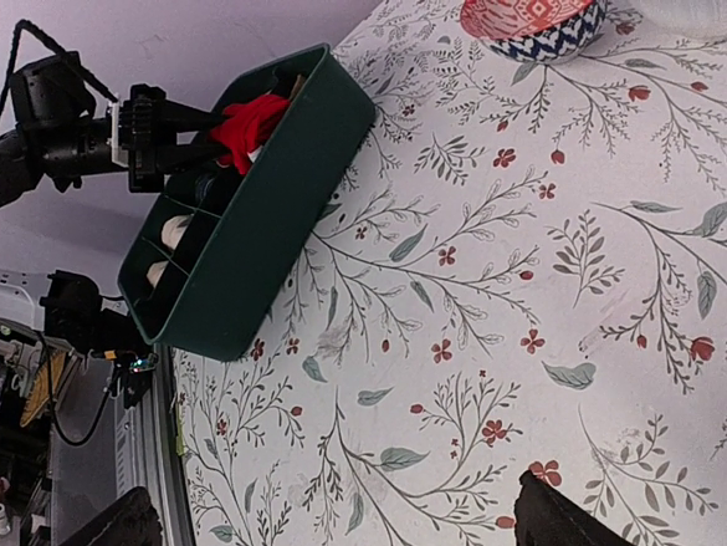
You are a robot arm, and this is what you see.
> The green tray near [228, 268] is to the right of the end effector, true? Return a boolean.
false
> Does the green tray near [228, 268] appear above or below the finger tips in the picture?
above
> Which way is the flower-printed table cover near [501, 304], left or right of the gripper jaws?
right
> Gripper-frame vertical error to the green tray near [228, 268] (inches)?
1.3 in down
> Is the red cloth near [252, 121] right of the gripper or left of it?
left
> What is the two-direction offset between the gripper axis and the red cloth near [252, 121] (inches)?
2.6 in left; 3.1 in up
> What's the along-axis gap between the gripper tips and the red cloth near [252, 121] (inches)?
11.8 in
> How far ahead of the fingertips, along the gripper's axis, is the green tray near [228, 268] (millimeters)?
244 mm
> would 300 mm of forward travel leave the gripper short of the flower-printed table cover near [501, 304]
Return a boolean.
false
